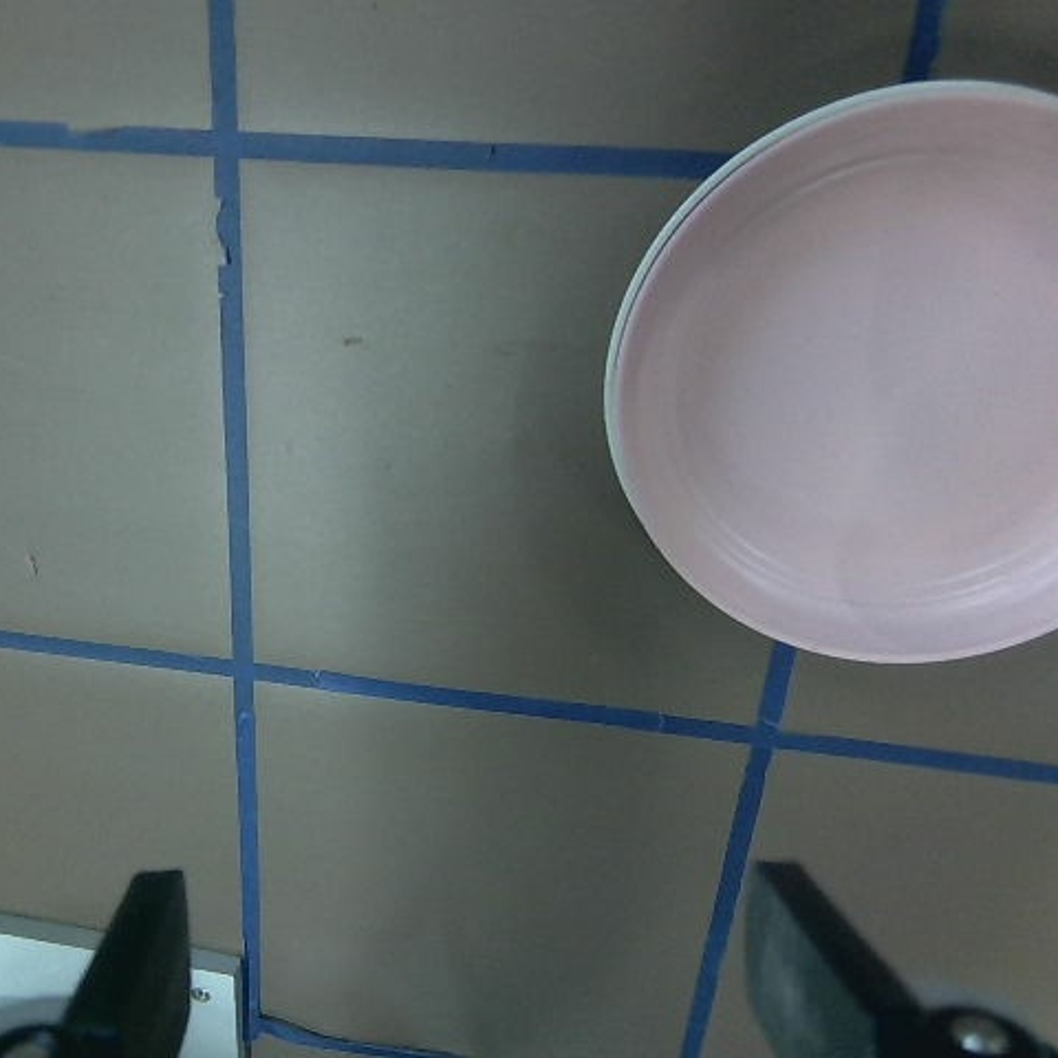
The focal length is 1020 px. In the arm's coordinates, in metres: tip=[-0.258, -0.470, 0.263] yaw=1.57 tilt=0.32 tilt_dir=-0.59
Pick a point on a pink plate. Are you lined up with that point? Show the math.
Pink plate: at (845, 364)
Where the gripper would land: (539, 421)
Offset right in the image ≈ 0.112 m
Offset up in the image ≈ 0.027 m
Image right, in the arm's axes = (cos(yaw), sin(yaw)) = (cos(1.57), sin(1.57)) = (0.001, 1.000)
Image up, in the arm's axes = (-sin(yaw), cos(yaw)) = (-1.000, 0.001)
Move = offset right × image right + offset up × image up = 0.112 × (0.001, 1.000) + 0.027 × (-1.000, 0.001) = (-0.027, 0.112) m
Goal = tip + move = (-0.258, -0.470) + (-0.027, 0.112) = (-0.285, -0.358) m
Distance to move = √((-0.027)² + 0.112²) = 0.115 m
Lined up (within 0.02 m)? 0.115 ≥ 0.02, so no
